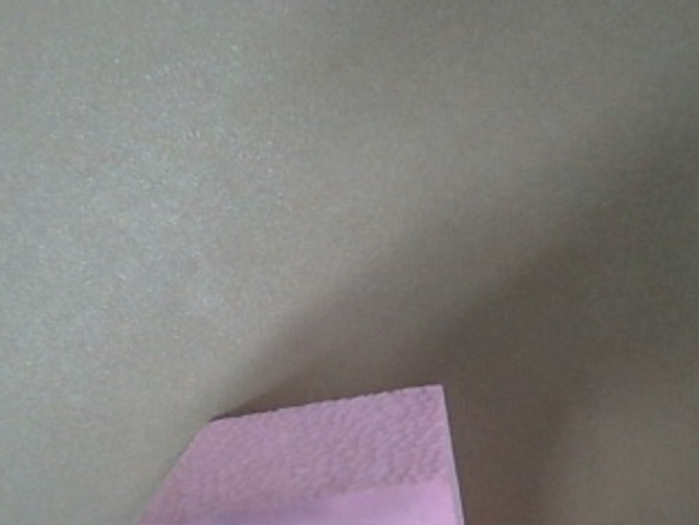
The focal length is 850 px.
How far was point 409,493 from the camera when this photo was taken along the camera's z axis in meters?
0.15

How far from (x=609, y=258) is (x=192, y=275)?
0.324 feet

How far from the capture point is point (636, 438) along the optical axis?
0.20 metres

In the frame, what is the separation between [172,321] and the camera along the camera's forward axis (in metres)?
0.21

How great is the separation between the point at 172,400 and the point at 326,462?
5.8cm

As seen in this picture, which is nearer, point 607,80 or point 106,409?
point 607,80

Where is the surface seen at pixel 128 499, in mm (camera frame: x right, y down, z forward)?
(-57, 61, 218)

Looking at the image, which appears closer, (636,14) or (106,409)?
(636,14)

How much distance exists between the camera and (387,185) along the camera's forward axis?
0.654 ft

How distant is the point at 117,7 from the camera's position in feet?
0.65

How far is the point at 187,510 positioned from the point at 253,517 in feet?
0.04

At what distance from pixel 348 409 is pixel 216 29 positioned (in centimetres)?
9.0

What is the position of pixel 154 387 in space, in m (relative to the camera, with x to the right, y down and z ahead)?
(-0.048, 0.031, 0.212)

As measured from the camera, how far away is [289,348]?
20.8 cm

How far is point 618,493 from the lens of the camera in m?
0.21

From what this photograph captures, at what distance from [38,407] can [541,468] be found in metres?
0.13

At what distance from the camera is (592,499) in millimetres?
209

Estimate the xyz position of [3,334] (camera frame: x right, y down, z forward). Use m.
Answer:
(-0.084, 0.018, 0.212)

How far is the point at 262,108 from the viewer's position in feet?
0.65

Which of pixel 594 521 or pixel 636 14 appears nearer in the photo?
pixel 636 14
